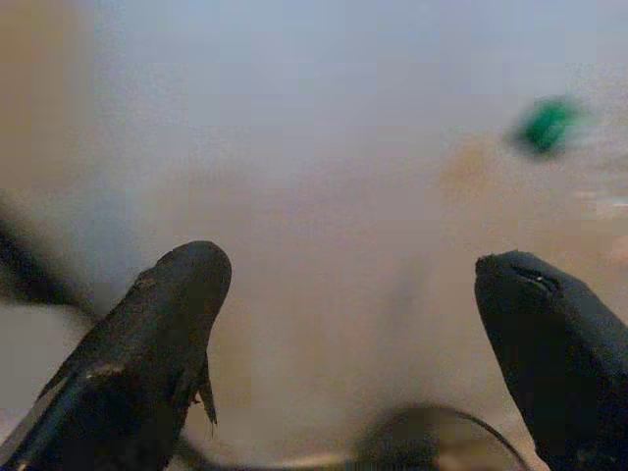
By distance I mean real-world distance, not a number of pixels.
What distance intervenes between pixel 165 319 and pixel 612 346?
0.235 ft

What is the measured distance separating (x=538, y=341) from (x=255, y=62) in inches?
8.96

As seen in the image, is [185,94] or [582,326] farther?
[185,94]

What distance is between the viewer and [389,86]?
27.2 centimetres

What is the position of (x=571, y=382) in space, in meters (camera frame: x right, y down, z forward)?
(0.042, 0.024, 0.066)

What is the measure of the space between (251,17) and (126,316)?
213 mm

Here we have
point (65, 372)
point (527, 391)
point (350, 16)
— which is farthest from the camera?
point (350, 16)

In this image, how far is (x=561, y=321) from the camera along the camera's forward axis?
0.069 metres

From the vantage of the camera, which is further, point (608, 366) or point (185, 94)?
point (185, 94)

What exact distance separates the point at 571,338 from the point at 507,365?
2.3 centimetres

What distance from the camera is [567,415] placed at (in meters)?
0.068

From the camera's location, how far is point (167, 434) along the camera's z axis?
0.070 meters

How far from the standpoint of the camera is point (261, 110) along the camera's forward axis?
0.269 meters

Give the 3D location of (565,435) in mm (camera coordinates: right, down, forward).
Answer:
(42, 33, 69)

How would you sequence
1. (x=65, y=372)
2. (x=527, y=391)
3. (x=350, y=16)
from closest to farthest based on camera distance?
(x=65, y=372), (x=527, y=391), (x=350, y=16)

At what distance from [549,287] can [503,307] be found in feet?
0.045

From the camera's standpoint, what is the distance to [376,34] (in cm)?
24.7

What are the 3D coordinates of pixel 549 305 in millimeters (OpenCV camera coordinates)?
(42, 12, 73)

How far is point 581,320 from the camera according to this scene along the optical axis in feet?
0.220

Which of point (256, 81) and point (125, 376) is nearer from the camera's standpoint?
point (125, 376)

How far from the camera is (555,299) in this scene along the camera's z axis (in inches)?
2.88

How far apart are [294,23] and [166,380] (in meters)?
0.225

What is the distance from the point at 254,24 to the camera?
0.762ft
